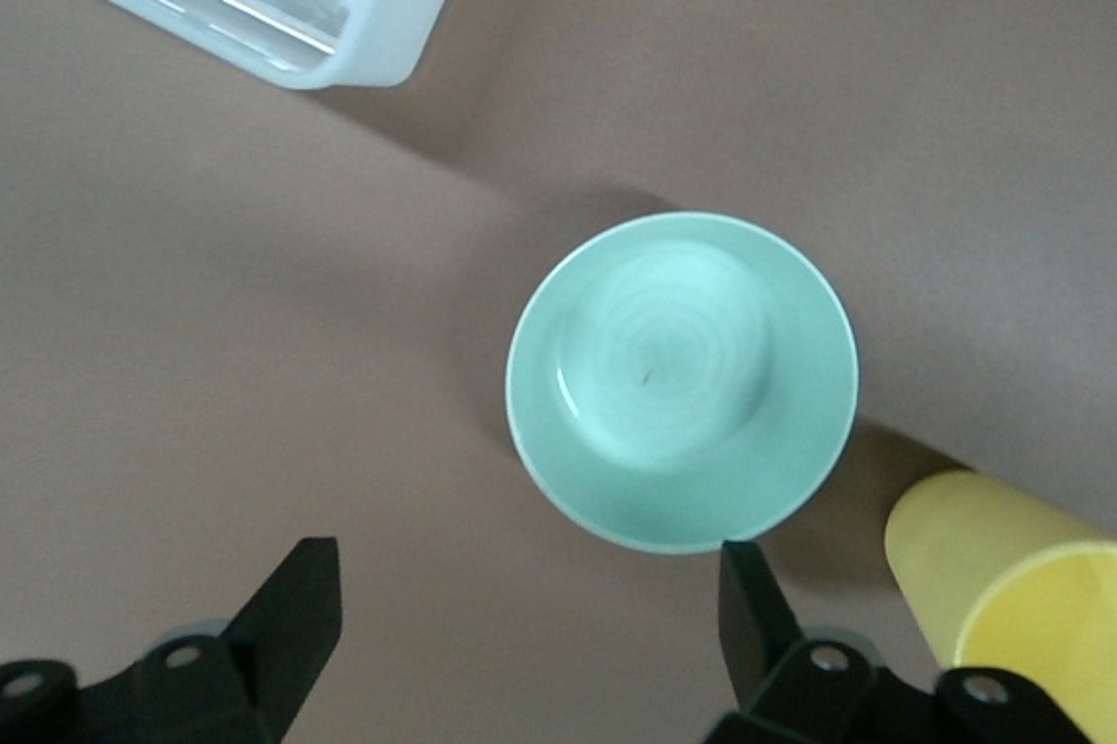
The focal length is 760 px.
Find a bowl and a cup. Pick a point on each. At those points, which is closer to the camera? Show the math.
Bowl: pixel (682, 373), depth ≈ 30.0 cm
Cup: pixel (1088, 626), depth ≈ 26.8 cm
Comparison: 26.8 < 30.0
Answer: cup
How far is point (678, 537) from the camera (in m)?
0.272
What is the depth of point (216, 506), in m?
0.313
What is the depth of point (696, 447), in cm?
30.4
